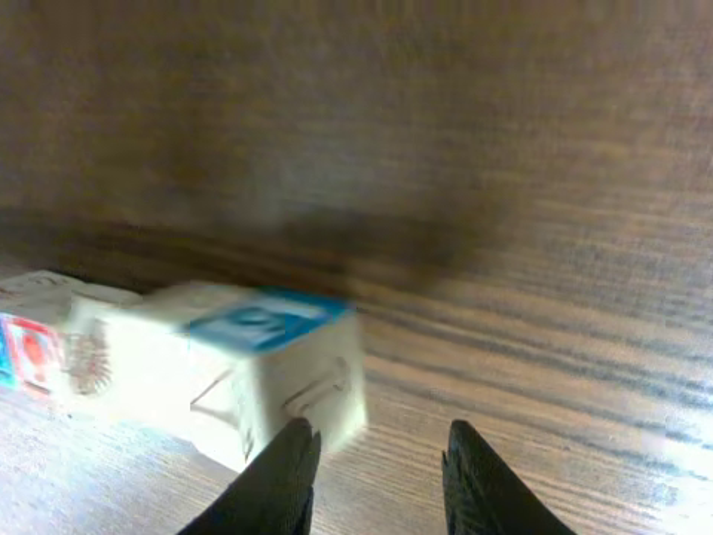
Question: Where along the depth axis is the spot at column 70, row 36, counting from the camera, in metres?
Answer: 0.157 metres or so.

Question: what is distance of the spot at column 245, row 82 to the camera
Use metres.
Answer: The camera is 0.134 metres from the spot at column 245, row 82.

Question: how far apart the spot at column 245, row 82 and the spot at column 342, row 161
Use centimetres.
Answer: Somewhere around 3.6 centimetres.

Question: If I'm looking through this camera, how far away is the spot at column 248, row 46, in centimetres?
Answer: Its depth is about 13.0 centimetres.

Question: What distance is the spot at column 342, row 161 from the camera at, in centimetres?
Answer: Estimated at 12.7 centimetres.

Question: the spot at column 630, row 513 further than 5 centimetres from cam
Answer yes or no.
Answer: yes

